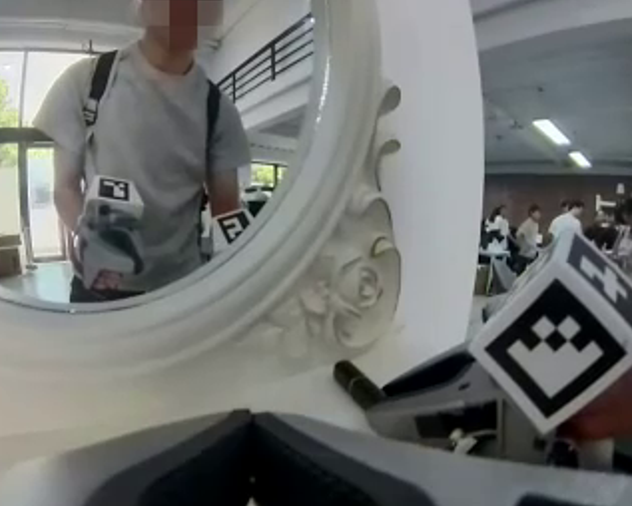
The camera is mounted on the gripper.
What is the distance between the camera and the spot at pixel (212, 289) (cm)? 23.0 cm
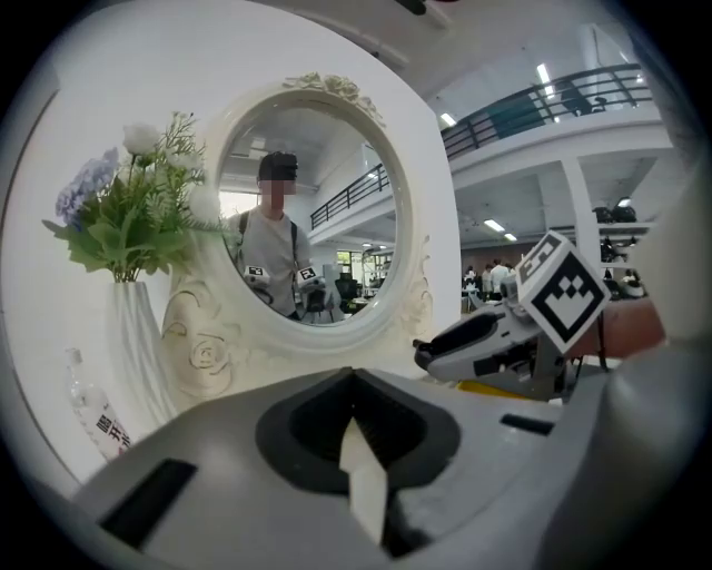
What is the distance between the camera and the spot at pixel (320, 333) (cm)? 30.9 cm
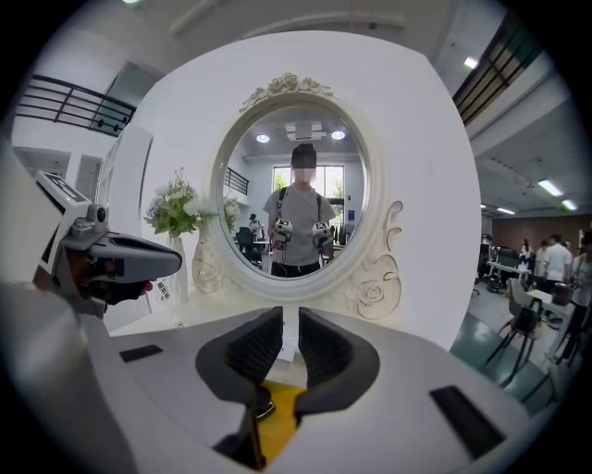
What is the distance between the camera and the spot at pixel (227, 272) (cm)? 40.9 cm
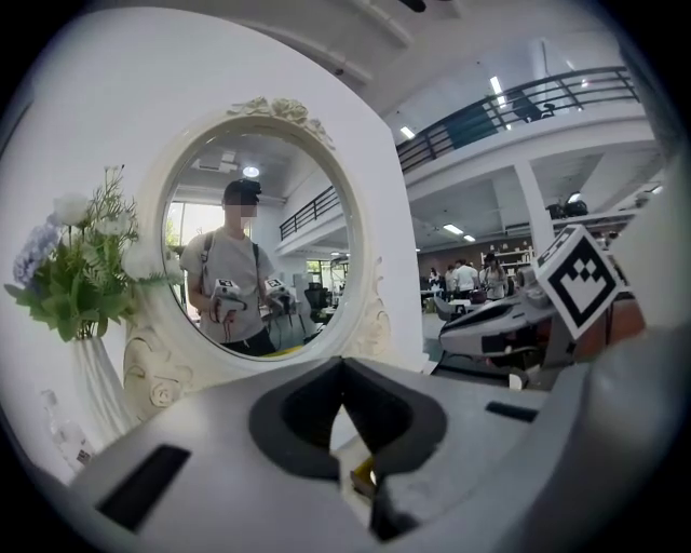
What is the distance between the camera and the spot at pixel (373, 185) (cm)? 54.3 cm
